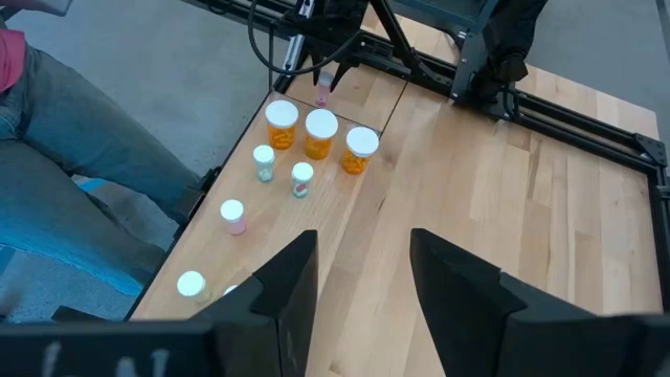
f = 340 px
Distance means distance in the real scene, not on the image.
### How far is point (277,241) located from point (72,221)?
53.8 cm

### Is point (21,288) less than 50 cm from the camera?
no

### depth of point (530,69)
76.6 cm

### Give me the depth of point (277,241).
45.8 cm

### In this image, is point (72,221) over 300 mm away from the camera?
yes

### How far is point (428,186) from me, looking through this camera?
58.5 cm

